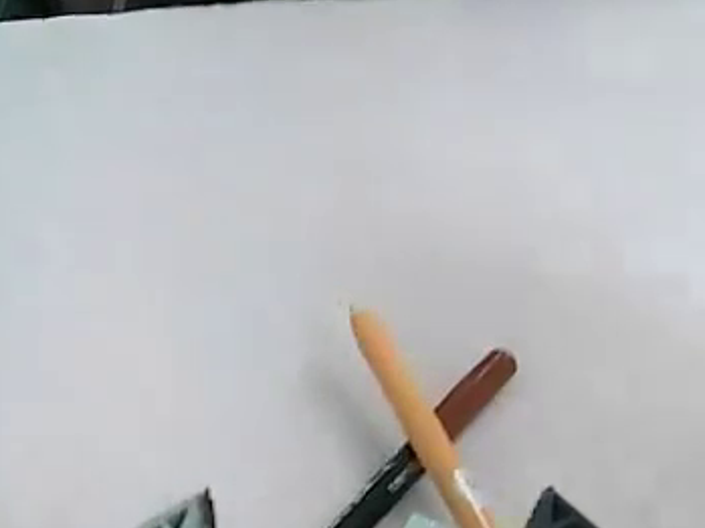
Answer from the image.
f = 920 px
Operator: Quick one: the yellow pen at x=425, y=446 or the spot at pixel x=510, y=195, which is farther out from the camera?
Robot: the spot at pixel x=510, y=195
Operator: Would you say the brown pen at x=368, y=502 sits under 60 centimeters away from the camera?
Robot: yes
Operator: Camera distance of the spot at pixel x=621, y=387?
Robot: about 27.6 centimeters
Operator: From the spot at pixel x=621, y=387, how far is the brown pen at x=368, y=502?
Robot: about 8.2 centimeters
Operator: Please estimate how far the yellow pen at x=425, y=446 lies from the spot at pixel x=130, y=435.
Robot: about 9.2 centimeters
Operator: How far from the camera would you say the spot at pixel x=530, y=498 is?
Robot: about 26.0 centimeters
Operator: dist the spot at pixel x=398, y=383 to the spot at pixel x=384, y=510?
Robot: about 3.6 centimeters
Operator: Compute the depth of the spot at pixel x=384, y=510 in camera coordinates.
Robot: about 25.2 centimeters
